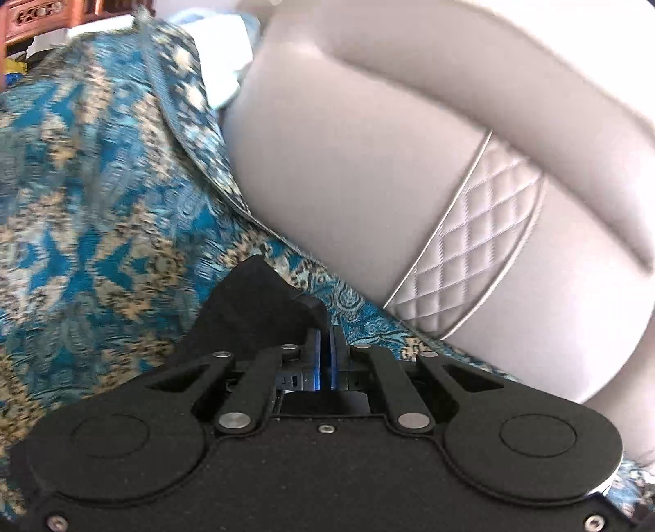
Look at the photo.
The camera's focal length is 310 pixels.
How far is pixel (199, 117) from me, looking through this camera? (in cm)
Approx. 29.0 centimetres.
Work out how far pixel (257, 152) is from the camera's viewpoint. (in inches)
Approx. 13.3 inches.
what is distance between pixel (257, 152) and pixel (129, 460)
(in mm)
Approx. 342 millimetres.
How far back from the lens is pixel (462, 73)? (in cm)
Approx. 24.9 centimetres.
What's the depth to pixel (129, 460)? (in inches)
Approx. 1.5 inches.
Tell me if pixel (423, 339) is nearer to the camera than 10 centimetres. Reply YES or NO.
NO.
